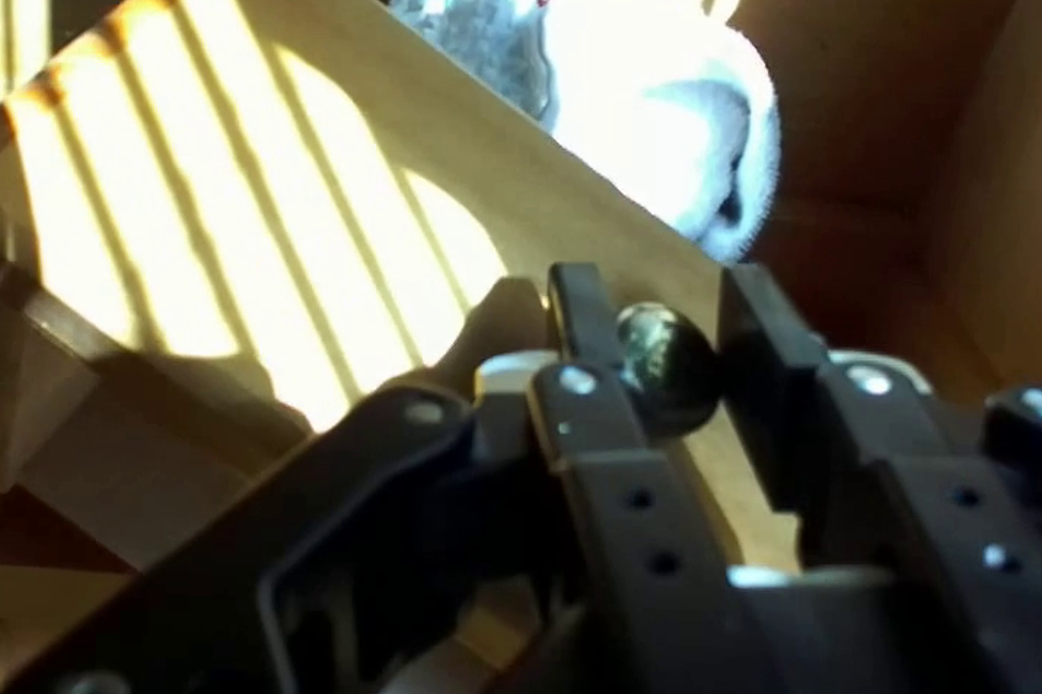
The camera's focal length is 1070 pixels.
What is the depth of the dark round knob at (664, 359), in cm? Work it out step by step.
Physical span ≈ 2.1 cm
Endpoints: (637, 303), (698, 427)
Apparent span = √((698 - 637)² + (427 - 303)²) = 138 px
Depth = focal length · physical span / apparent span = 1070 · 2.1 / 138 = 16.3 cm
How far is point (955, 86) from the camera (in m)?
0.41
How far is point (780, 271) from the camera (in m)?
0.45
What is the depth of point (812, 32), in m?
0.39
